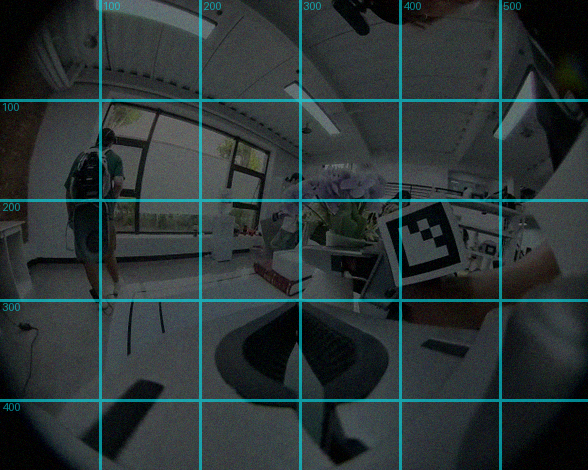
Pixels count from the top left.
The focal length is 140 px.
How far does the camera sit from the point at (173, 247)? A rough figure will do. 2.0 m
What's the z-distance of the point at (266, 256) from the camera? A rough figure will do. 2.9 m
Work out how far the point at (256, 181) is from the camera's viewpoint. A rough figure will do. 3.4 m
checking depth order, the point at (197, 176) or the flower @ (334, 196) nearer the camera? The flower @ (334, 196)
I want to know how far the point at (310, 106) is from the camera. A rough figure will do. 1.5 m
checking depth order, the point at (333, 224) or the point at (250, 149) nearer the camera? The point at (333, 224)
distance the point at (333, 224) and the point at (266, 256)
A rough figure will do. 2.8 m
